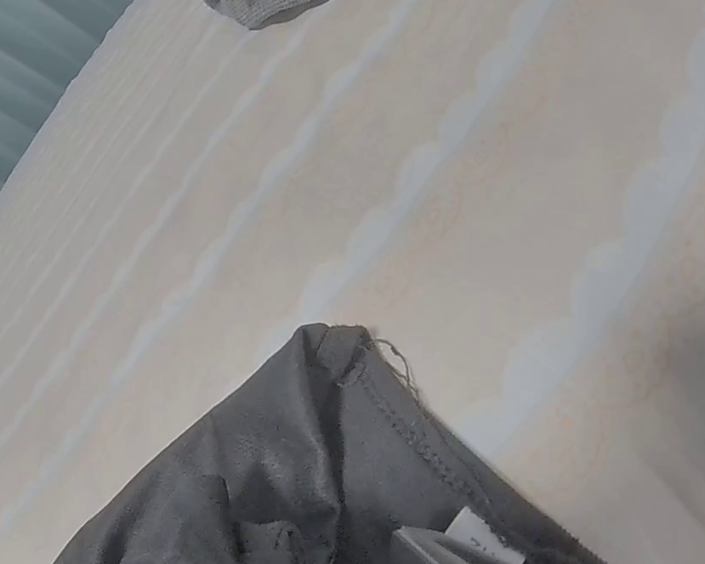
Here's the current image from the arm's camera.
Operator: The surface at (512, 230) or the surface at (292, 48), farther from camera?
Robot: the surface at (292, 48)
Operator: Give me the direct distance from the surface at (512, 230) to the surface at (292, 48).
Robot: around 8.0 in
Operator: Find the distance between the surface at (276, 253) and the camera.
Robot: around 7.6 in
Operator: depth from camera for the surface at (406, 135)
Robot: around 7.3 in
Operator: Quick one: depth of the surface at (230, 218)?
Robot: around 8.9 in
Operator: Camera distance of the surface at (434, 313)?
Robot: around 5.7 in
Operator: The surface at (342, 410) — depth?
Robot: around 5.5 in
Operator: How far is the surface at (276, 253) to the surface at (230, 218)?
Robot: around 1.9 in
